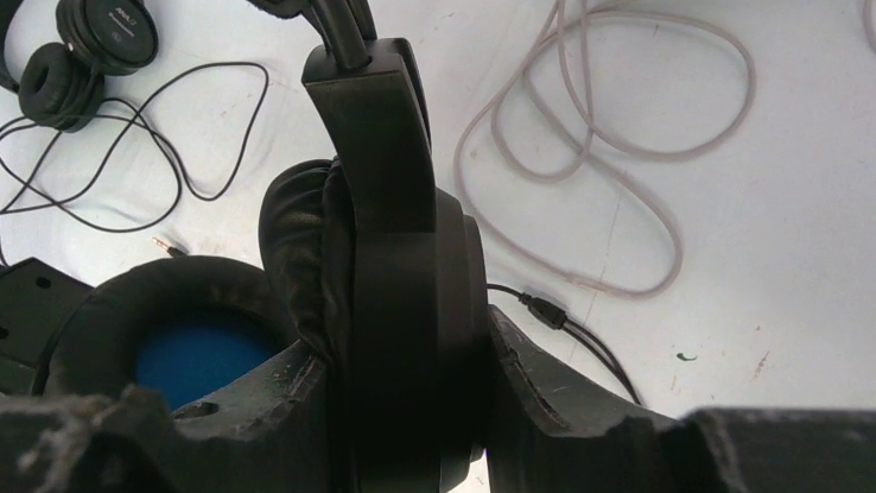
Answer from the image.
Prompt: How wide is the ear cup at pixel [62, 90], so I know how far to open the claw (m)?
Response: 0.066

Prompt: Along the viewing direction, how far away is the ear cup at pixel [62, 90] (m)?
Response: 0.396

Prompt: How far back from the lens is the bulky black headphones at pixel [107, 29] (m)?
Response: 0.395

Prompt: dist the ear cup at pixel [62, 90] to the bulky black headphones at pixel [107, 29] (m)?
Response: 0.060

